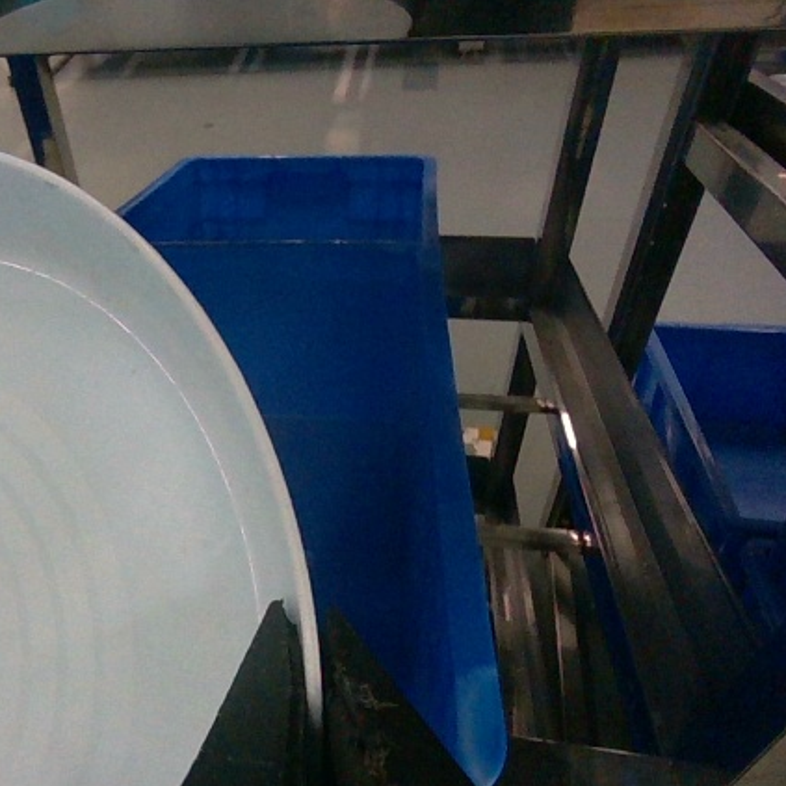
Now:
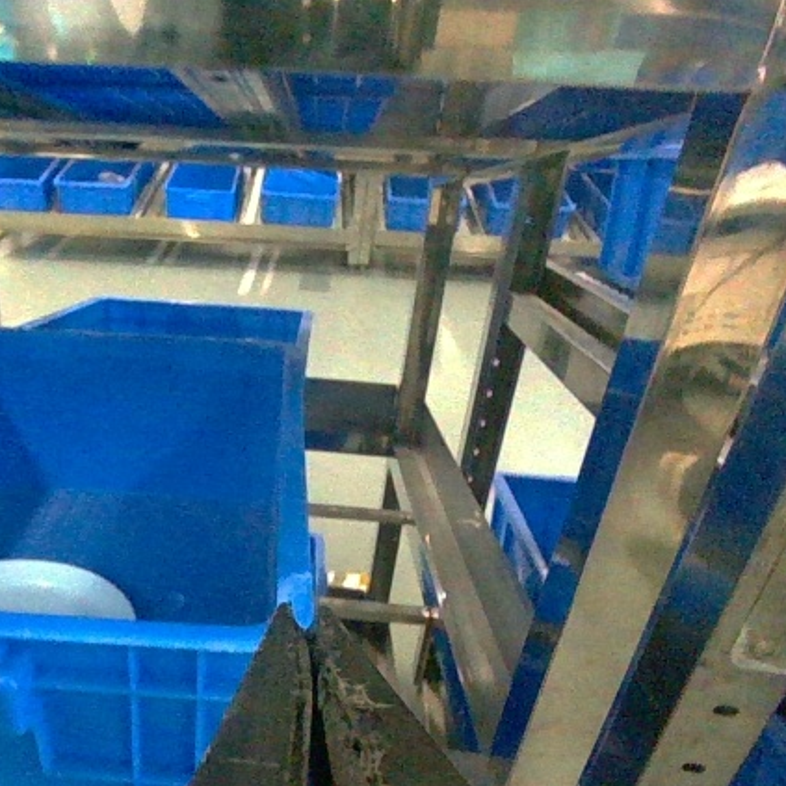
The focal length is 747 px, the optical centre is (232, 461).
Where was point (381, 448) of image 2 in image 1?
[514, 312]
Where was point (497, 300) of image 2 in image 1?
[674, 131]
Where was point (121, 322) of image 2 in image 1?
[213, 187]
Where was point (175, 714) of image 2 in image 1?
out of view
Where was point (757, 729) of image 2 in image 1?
out of view
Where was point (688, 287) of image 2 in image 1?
out of view
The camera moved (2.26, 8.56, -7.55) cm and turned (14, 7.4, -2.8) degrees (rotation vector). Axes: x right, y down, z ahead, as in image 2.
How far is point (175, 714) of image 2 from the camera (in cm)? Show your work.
Same point in image 1: out of view, so can't triangulate
Depth ≈ 29.8 cm
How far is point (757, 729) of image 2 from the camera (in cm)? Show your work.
Same point in image 1: out of view, so can't triangulate
Depth ≈ 40.8 cm
